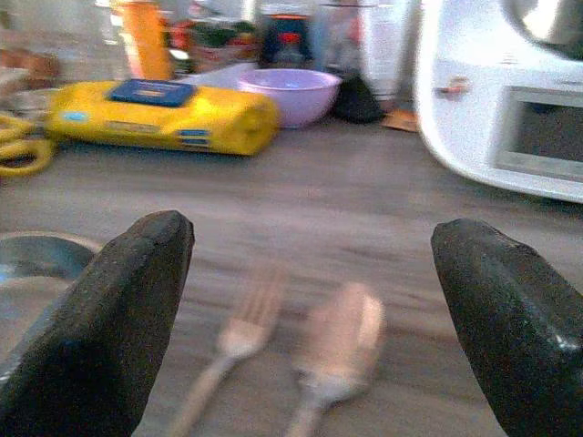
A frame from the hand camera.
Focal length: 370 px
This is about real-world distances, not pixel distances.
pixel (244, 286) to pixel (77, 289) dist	16 cm
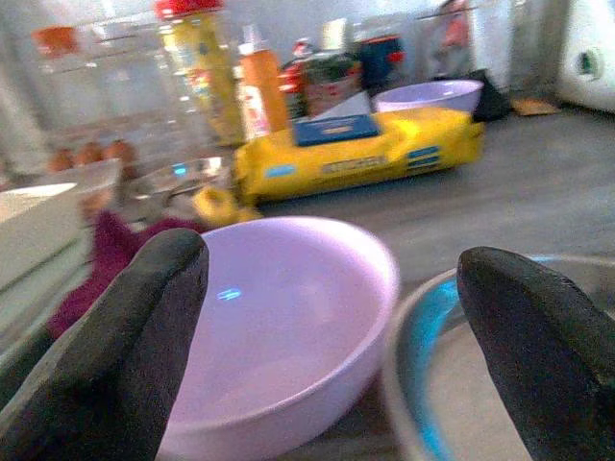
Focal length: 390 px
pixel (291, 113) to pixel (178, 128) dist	20 cm
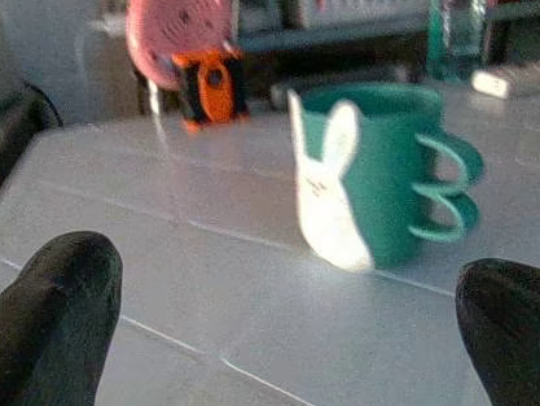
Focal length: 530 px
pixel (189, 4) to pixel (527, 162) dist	41 cm
